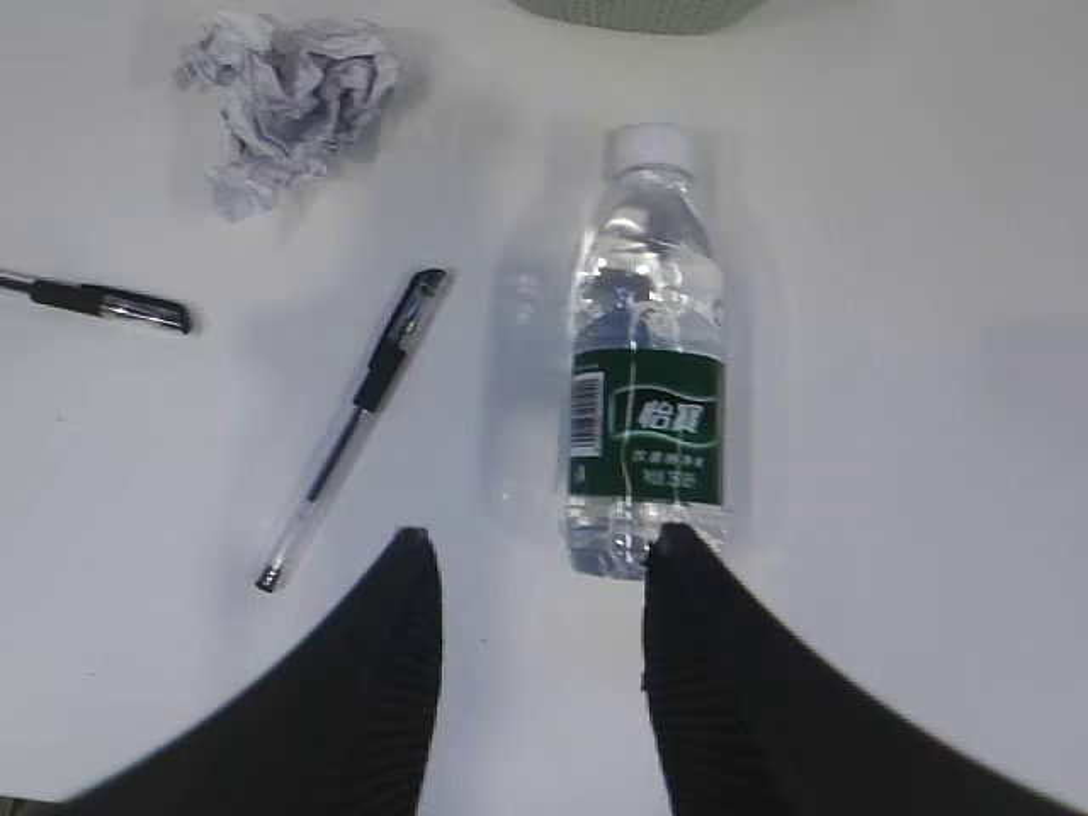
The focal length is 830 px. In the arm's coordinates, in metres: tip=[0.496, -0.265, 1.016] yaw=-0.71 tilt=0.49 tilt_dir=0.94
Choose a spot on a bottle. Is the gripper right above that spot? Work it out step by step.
Bottle: at (648, 293)
Where the gripper would land: (552, 470)
Offset right in the picture ≈ 0.037 m
Offset up in the picture ≈ 0.069 m
Picture right, in the arm's axes = (cos(yaw), sin(yaw)) = (cos(-0.71), sin(-0.71)) = (0.758, -0.652)
Picture up, in the arm's axes = (-sin(yaw), cos(yaw)) = (0.652, 0.758)
Move = offset right * picture right + offset up * picture up = 0.037 * (0.758, -0.652) + 0.069 * (0.652, 0.758) = (0.073, 0.028) m
New position = tip + move = (0.496, -0.265) + (0.073, 0.028) = (0.569, -0.237) m
Distance to move = sqrt(0.073^2 + 0.028^2) = 0.078 m
Lined up (within 0.02 m)? 0.078 >= 0.02, so no
